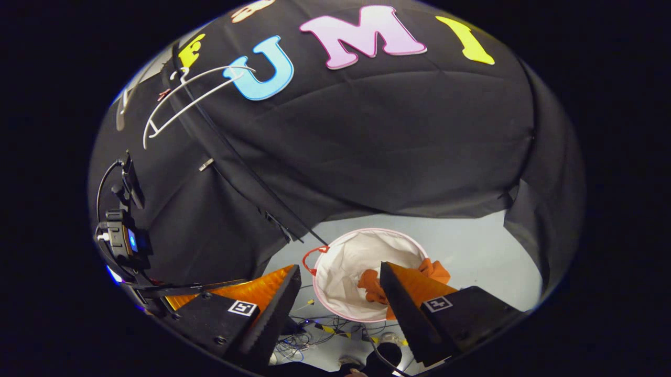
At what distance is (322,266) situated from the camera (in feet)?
1.572

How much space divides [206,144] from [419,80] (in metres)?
1.050

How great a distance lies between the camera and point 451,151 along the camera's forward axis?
1.637ft

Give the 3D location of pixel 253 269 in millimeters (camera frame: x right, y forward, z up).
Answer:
(-657, 1070, -688)

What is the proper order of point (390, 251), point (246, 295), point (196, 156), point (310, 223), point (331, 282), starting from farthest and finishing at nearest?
point (310, 223) > point (196, 156) > point (390, 251) > point (331, 282) > point (246, 295)

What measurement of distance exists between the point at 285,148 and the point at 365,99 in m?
0.398

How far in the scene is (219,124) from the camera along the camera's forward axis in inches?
24.48

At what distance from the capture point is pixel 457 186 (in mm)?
611

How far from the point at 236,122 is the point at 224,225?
2.379 feet

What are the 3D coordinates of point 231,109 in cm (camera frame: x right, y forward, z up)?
(-46.7, 54.5, 42.5)

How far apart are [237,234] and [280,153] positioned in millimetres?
734

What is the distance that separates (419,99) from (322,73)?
0.318 m

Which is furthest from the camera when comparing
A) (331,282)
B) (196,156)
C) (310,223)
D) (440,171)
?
(310,223)

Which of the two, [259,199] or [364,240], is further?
[259,199]

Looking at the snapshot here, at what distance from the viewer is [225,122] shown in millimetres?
607

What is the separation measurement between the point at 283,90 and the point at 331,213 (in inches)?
31.65

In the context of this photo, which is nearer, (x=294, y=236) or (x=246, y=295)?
(x=246, y=295)

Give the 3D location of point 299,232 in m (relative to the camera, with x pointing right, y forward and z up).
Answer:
(-0.269, 1.160, -0.326)

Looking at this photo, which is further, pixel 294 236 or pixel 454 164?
pixel 294 236

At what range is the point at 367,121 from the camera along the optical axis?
50.9cm

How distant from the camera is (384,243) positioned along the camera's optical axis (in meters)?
0.514

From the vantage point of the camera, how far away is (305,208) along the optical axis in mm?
1016

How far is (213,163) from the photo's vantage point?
2.547ft
